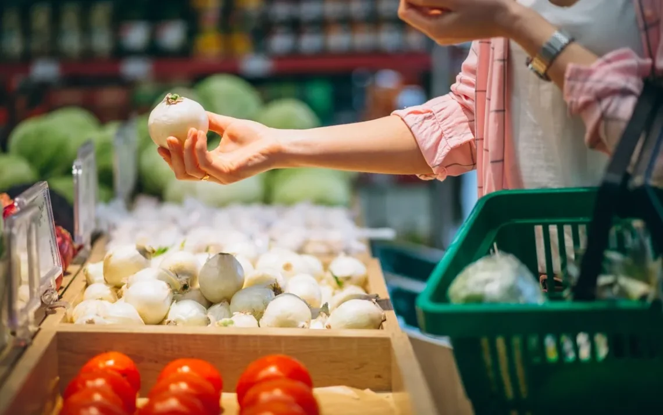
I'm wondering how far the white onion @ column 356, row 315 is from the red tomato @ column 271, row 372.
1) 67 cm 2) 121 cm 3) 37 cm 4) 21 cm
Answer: 4)
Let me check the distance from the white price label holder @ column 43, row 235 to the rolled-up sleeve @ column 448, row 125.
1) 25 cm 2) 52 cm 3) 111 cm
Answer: 2)
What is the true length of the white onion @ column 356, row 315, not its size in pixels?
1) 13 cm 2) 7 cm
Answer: 2)
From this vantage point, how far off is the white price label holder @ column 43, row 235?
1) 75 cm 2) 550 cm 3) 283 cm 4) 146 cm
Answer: 4)
